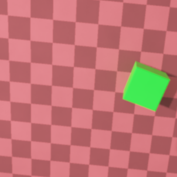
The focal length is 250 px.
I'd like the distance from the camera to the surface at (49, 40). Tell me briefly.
In camera coordinates, the surface at (49, 40) has a depth of 24.8 cm.
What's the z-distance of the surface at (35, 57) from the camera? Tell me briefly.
The z-distance from the camera to the surface at (35, 57) is 25.5 cm.
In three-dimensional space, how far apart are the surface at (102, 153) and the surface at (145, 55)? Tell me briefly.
Taking depth into account, the surface at (102, 153) and the surface at (145, 55) are 11.3 cm apart.
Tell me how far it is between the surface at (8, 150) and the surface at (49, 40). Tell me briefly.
Measured point to point, the surface at (8, 150) and the surface at (49, 40) are 12.9 cm apart.
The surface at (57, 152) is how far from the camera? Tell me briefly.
The distance between the lens and the surface at (57, 152) is 27.9 cm.
